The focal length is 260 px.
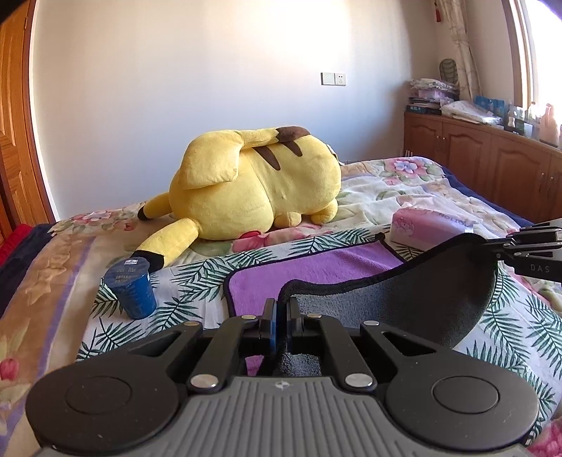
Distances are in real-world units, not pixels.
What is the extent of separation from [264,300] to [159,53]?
1383mm

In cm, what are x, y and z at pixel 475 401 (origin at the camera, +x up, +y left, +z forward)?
(-3.9, -4.7, 4.2)

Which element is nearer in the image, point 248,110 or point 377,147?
point 248,110

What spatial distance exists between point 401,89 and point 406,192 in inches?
48.82

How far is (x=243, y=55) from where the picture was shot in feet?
3.66

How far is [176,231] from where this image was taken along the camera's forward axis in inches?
16.55

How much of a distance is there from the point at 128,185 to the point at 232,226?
1143 mm

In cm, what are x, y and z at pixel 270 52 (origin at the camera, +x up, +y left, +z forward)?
(103.1, 7.2, 114.3)

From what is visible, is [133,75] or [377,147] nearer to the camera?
[133,75]

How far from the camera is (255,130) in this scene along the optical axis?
484mm

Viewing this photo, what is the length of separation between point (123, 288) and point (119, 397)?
0.862 feet

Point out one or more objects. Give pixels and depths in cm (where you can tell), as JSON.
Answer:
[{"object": "blue cup", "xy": [132, 288], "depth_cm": 26.9}, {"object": "dark hem", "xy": [338, 288]}, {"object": "raised grey underside", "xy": [404, 302]}, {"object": "pink tissue pack", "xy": [432, 227], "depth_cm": 37.3}, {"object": "big yellow plush toy", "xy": [253, 186], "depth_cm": 48.2}]

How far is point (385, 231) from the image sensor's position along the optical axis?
0.46 meters

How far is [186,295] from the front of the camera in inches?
12.95

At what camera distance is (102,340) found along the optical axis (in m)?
0.25

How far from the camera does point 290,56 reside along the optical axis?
1177 mm

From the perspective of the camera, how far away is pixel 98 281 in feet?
1.22

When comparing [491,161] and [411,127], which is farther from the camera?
[411,127]
